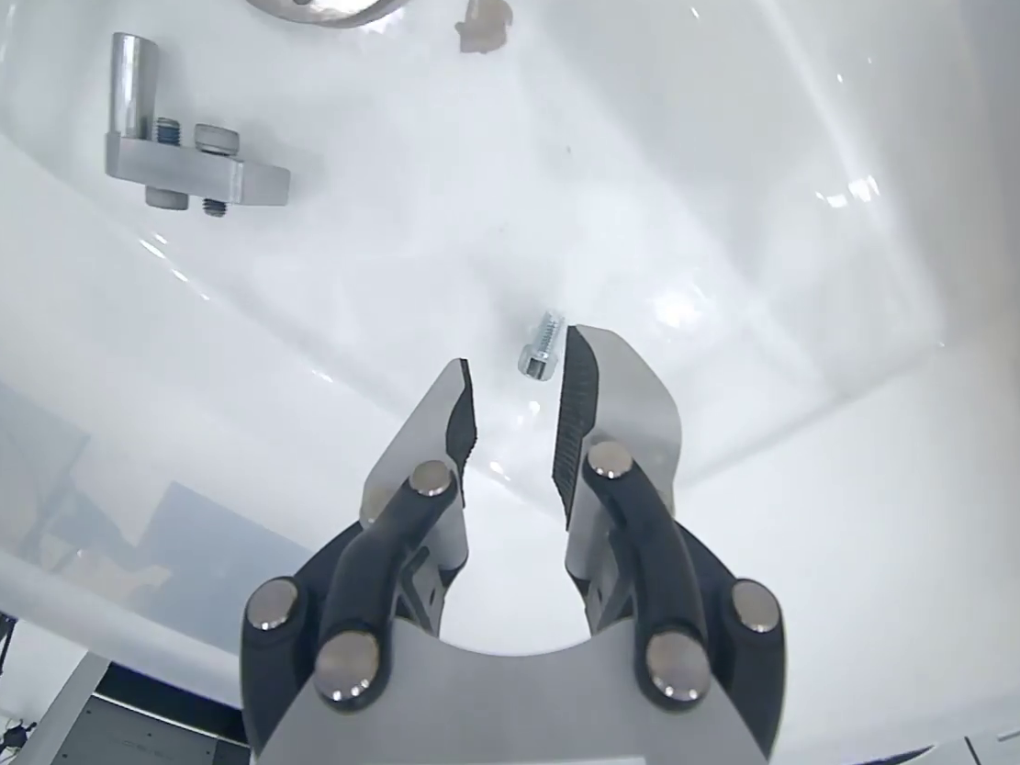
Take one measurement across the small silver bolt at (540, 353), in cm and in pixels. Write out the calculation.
Real size ≈ 2.5 cm
Endpoints: (530, 378), (559, 313)
Size in the image = √((559 - 530)² + (378 - 313)²) = 71 px
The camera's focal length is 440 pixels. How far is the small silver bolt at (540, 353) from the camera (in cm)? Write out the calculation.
Distance from the camera = focal length · real size / size in the image = 440 · 2.5 / 71 = 15.5 cm
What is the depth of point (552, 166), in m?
0.12
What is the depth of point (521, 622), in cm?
26.6
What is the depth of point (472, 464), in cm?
20.0
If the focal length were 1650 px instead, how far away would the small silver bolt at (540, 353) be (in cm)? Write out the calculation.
Distance from the camera = focal length · real size / size in the image = 1650 · 2.5 / 71 = 58.1 cm
